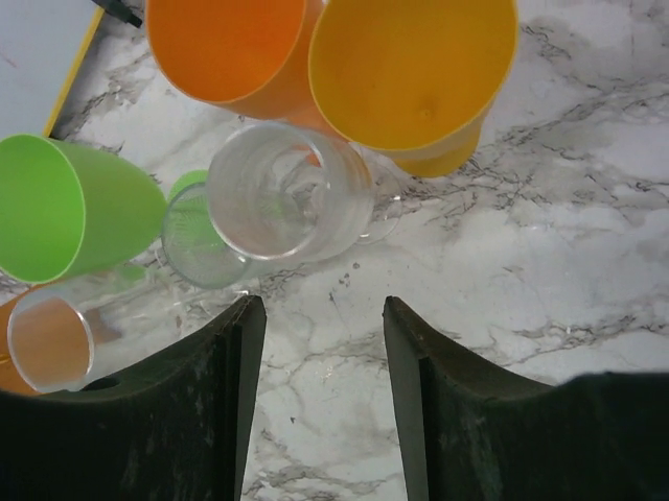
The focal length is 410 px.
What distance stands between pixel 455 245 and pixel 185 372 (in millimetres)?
274

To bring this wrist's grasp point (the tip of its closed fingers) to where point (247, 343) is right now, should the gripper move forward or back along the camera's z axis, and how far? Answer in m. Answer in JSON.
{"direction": "back", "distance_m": 0.028}

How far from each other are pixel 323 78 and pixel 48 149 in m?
0.172

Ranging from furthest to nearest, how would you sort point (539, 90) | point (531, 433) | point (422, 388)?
1. point (539, 90)
2. point (422, 388)
3. point (531, 433)

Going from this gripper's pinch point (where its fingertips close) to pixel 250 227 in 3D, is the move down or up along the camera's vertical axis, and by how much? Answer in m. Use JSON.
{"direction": "up", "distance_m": 0.031}

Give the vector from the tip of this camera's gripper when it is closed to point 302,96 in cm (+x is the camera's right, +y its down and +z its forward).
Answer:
(-1.3, -10.2, 6.6)

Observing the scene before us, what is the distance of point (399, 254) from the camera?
0.336m

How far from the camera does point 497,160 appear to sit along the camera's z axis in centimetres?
31.0

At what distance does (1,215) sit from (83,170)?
7.4cm

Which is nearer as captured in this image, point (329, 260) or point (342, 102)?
point (342, 102)

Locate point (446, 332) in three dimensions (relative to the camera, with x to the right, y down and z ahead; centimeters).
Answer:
(8.8, 6.4, 33.1)

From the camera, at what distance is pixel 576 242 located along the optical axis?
11.81 inches

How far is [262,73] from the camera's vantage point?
0.833 ft

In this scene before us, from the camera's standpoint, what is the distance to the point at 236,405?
0.108 metres

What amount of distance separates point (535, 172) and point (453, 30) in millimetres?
153

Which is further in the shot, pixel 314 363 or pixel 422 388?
pixel 314 363

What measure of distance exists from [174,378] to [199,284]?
191 mm

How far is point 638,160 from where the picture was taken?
0.935ft

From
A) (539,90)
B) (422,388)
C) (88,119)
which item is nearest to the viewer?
(422,388)

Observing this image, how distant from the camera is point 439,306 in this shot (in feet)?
1.086

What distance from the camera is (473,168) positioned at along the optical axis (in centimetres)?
31.5

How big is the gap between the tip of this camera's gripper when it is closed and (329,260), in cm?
20.4

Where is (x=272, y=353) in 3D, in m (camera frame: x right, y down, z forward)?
(-0.060, 0.092, 0.375)

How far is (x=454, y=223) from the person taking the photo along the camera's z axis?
322 millimetres

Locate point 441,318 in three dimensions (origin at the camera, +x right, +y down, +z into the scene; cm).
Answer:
(8.4, 5.3, 33.1)

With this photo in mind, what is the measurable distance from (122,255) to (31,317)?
0.195 ft

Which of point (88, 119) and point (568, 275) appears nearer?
point (568, 275)
